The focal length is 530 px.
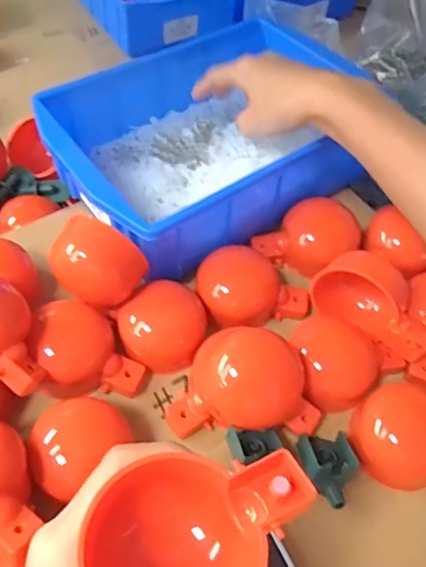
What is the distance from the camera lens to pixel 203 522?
0.206 metres

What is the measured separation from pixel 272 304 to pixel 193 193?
10.6 cm

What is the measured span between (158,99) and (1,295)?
259 millimetres

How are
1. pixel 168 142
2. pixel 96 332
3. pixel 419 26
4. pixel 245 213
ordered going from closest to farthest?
pixel 96 332 < pixel 245 213 < pixel 168 142 < pixel 419 26

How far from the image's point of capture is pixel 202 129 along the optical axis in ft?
1.530

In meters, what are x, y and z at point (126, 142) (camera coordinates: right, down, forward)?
(-0.078, -0.127, 0.474)

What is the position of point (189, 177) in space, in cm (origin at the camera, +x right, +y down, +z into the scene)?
(-1.9, -8.7, 43.1)

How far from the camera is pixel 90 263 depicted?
13.14 inches

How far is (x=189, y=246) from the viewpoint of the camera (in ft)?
1.224

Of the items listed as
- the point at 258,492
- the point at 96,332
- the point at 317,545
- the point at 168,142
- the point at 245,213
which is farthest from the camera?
the point at 168,142

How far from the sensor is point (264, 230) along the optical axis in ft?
1.390

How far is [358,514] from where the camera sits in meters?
0.332

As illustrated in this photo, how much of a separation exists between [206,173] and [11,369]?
217 mm

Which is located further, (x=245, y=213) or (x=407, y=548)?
(x=245, y=213)

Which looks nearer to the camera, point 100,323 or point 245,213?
point 100,323

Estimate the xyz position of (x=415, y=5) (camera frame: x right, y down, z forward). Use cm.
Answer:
(23.7, -32.7, 62.9)

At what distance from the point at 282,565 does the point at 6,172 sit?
1.377ft

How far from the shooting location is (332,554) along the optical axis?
31.7 cm

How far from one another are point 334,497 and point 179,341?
0.135 metres

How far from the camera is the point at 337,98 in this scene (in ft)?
1.093

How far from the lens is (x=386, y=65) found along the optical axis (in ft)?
2.171

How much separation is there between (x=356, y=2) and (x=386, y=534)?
28.28 inches
